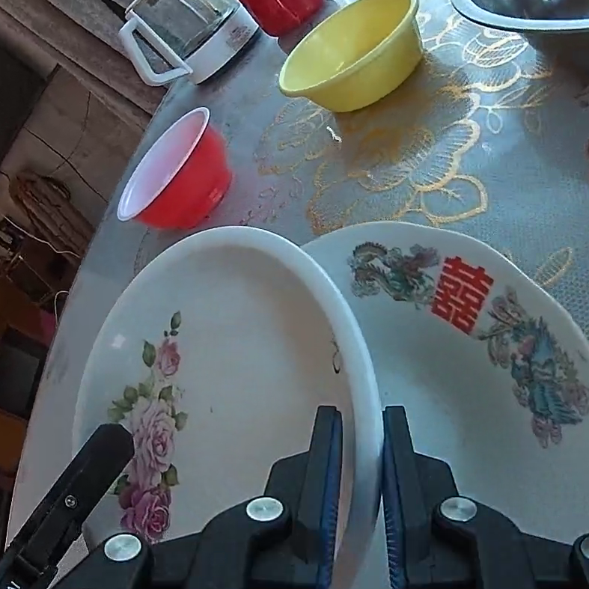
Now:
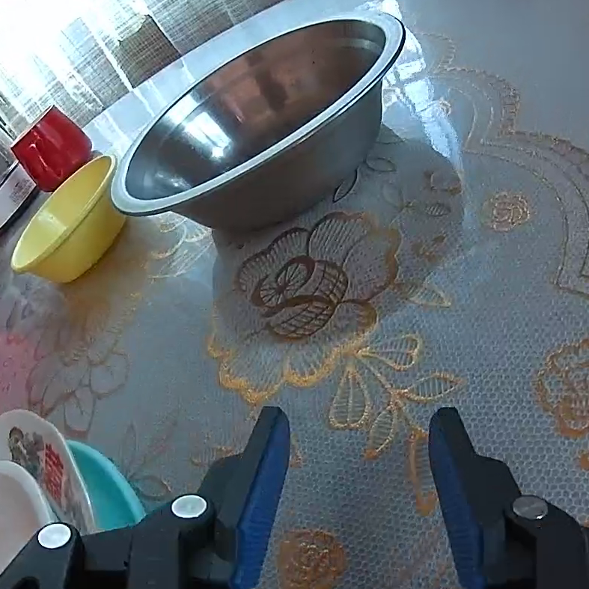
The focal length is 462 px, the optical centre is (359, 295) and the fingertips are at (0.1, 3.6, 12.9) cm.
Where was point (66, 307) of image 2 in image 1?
[354, 136]
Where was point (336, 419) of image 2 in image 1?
out of view
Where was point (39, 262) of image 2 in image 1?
[327, 85]
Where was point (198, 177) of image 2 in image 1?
[534, 13]
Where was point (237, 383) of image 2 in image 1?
out of view
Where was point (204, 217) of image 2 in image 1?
[561, 54]
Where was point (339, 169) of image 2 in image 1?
out of view
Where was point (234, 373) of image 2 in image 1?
out of view
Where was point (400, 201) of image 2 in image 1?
out of view
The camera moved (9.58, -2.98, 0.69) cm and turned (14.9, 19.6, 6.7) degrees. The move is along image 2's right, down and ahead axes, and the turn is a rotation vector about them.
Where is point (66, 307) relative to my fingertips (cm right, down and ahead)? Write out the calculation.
Same point in image 1: (354, 136)
Lens distortion: too large to triangulate
Depth: about 27.7 cm
Right of the camera: about -20.6 cm
Down from the camera: about 0.8 cm
From the fingertips = (right, down, depth) - fingertips = (-20.6, 0.8, 27.7) - (0.1, 3.6, 12.9) = (-20.7, -2.8, 14.8) cm
Between the fingers? no
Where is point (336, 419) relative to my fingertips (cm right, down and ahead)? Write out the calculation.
Same point in image 1: out of view, so can't triangulate
Depth: about 14.6 cm
Right of the camera = (x - centre x) * depth / focal length = (336 - 359) * 14.6 / 462 = -0.7 cm
Down from the camera = (y - centre y) * depth / focal length = (419 - 295) * 14.6 / 462 = 3.9 cm
From the fingertips = (right, down, depth) - fingertips = (-0.7, 3.9, 14.6) - (0.1, 3.6, 12.9) = (-0.8, 0.3, 1.7) cm
Between the fingers? no
